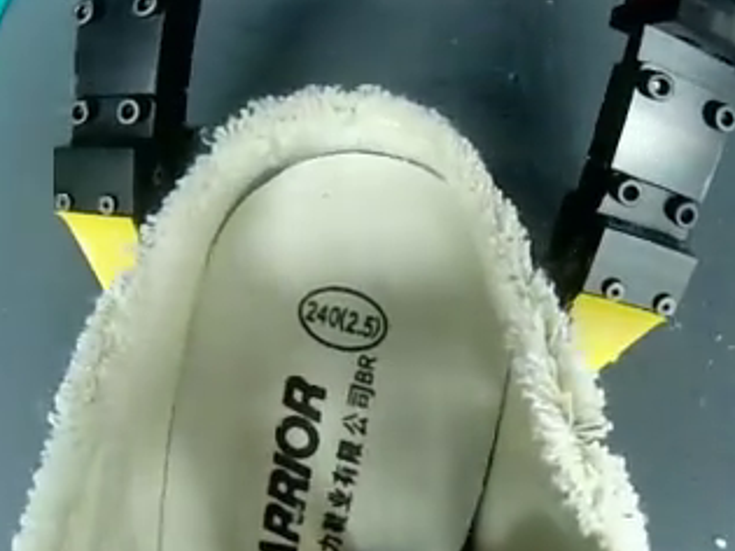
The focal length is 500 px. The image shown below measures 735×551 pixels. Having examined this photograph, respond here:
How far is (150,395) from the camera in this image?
8.4cm

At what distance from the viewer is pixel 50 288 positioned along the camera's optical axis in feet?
0.412

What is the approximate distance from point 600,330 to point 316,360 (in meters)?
0.055

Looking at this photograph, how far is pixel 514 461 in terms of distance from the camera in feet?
0.285

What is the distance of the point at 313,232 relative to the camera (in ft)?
0.321

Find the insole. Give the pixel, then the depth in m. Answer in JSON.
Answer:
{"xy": [320, 456], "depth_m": 0.094}

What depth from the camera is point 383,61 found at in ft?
0.428

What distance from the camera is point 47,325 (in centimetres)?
12.4

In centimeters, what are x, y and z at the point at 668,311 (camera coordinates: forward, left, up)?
(7.7, -5.4, -0.4)

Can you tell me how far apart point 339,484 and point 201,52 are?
0.128 metres

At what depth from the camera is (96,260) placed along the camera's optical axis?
0.088m

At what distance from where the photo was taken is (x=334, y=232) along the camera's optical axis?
0.321 ft

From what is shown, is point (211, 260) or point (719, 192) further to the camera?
point (719, 192)

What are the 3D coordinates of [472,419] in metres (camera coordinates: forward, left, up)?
(0.094, -0.021, -0.028)

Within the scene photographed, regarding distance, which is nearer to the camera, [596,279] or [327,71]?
[596,279]

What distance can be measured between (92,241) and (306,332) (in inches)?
1.85

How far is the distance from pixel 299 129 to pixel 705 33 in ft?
0.226
